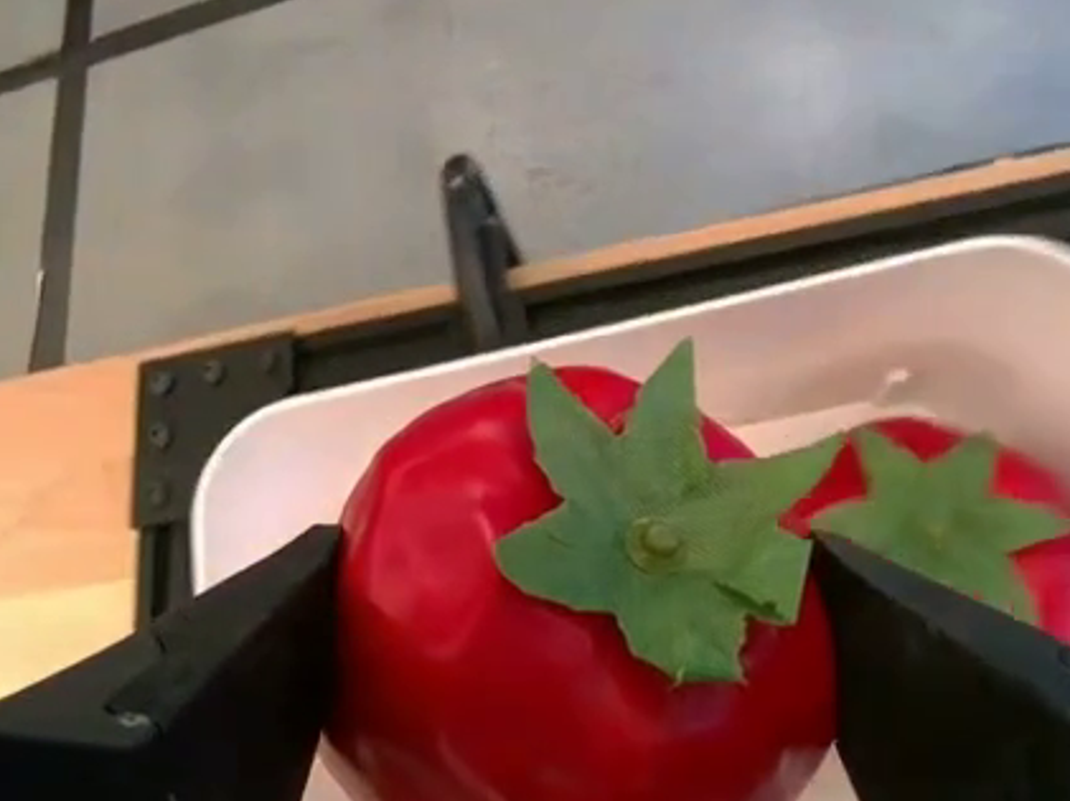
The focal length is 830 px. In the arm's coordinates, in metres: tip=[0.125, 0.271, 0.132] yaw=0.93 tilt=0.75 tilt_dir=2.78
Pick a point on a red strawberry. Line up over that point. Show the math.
Red strawberry: pixel (560, 634)
Where the gripper would land: (568, 579)
Gap right in the image: about 0.002 m
Gap up in the image: about -0.010 m
Image right, in the arm's axes = (cos(yaw), sin(yaw)) = (cos(0.93), sin(0.93)) = (0.598, 0.802)
Image up, in the arm's axes = (-sin(yaw), cos(yaw)) = (-0.802, 0.598)
Move = gap right * image right + gap up * image up = 0.002 * (0.598, 0.802) + (-0.010) * (-0.802, 0.598) = (0.009, -0.004) m
Target = tip + move = (0.125, 0.271) + (0.009, -0.004) = (0.134, 0.267) m
Distance to move = sqrt(0.009^2 + (-0.004)^2) = 0.010 m
Lined up before moving (within 0.02 m)? 0.010 < 0.02, so yes
